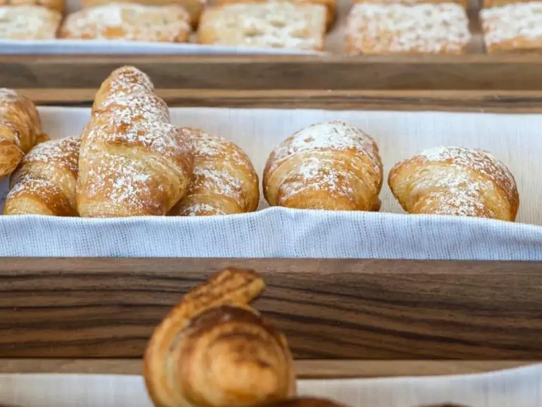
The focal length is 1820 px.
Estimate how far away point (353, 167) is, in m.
1.102
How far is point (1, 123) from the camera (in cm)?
111.9
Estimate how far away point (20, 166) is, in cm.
111.6
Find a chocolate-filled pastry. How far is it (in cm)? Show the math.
Pixel: (218, 351)
Edge pixels: (154, 402), (262, 316)
Apparent size = √((262 - 154)² + (402 - 316)²) = 138 px
Physical size ≈ 6.2 cm
Depth = focal length · physical size / apparent size = 1820 · 6.2 / 138 = 81.8 cm
